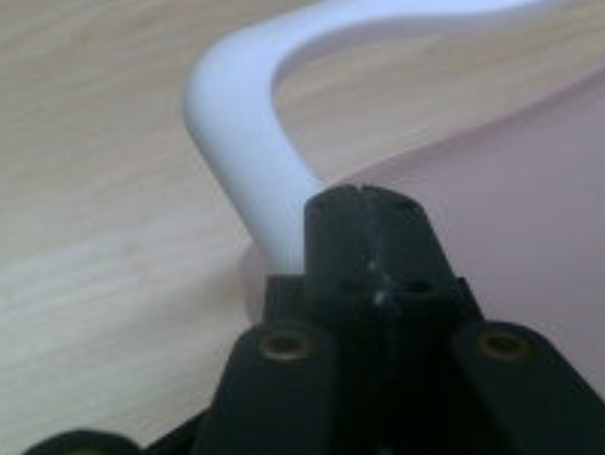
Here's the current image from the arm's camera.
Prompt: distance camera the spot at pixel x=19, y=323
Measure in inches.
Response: Approximately 12.5 in.

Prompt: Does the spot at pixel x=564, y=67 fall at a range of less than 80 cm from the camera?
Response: Yes

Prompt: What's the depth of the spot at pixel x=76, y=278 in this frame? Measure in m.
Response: 0.325 m or so.

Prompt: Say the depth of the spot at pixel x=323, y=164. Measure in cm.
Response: About 35.7 cm from the camera.

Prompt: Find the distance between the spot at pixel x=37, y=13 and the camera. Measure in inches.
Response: It's 13.7 in away.

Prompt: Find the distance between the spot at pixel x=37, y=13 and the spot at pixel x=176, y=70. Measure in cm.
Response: It comes to 8.1 cm.

